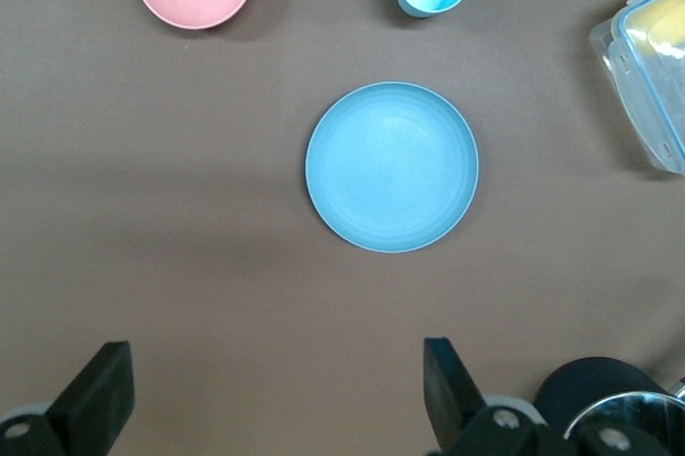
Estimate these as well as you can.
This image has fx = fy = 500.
how far ahead along the gripper direction is the light blue plate at (394,167)
Answer in a sentence.

The gripper's remaining advance to be level with the light blue plate at (394,167) is 43.1 cm.

Is the light blue plate at (394,167) on the left or right of the gripper as seen in the photo? Answer in a sentence.

Compared with the jaws, the light blue plate at (394,167) is off to the right.

